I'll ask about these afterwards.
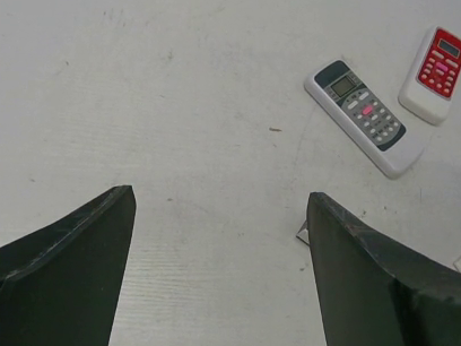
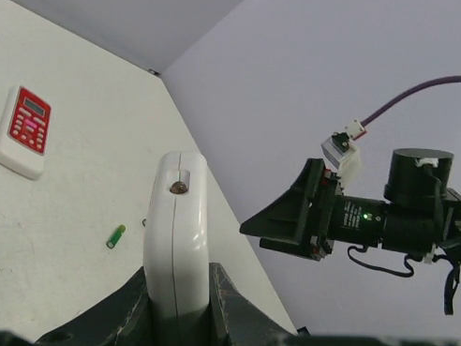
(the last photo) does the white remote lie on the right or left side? left
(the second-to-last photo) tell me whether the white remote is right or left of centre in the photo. right
